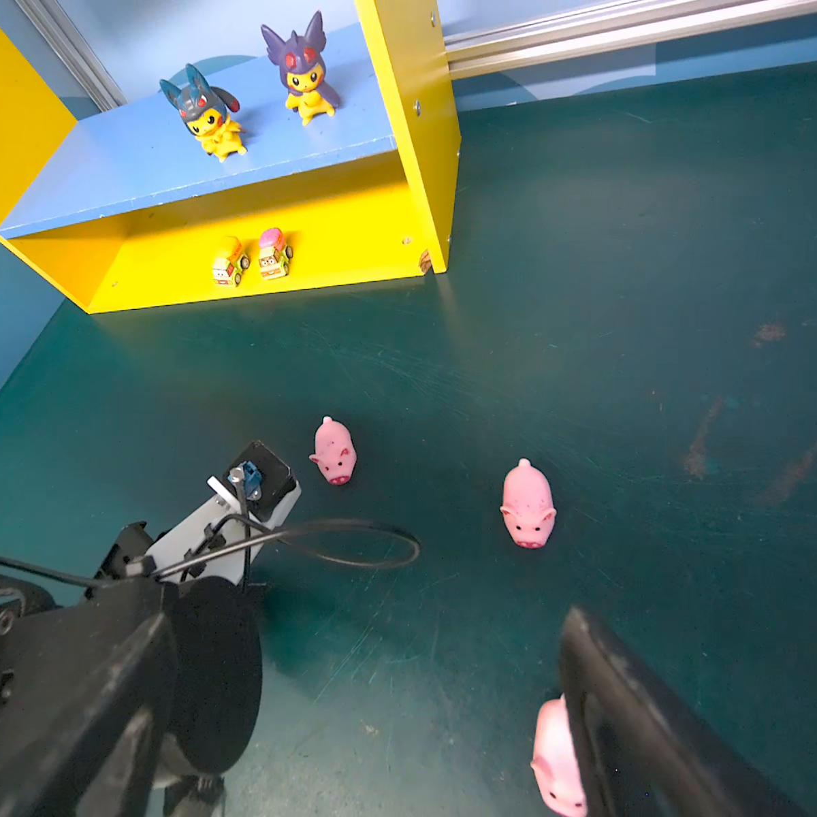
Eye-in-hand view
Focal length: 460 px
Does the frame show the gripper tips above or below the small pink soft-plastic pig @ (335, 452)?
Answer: below
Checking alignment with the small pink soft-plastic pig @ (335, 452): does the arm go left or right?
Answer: left
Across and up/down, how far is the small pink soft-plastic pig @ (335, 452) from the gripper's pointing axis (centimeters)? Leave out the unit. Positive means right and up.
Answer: -1.6, -12.3
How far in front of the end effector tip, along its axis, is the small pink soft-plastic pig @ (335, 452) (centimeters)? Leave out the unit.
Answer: 24.5
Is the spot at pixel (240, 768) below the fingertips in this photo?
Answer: yes
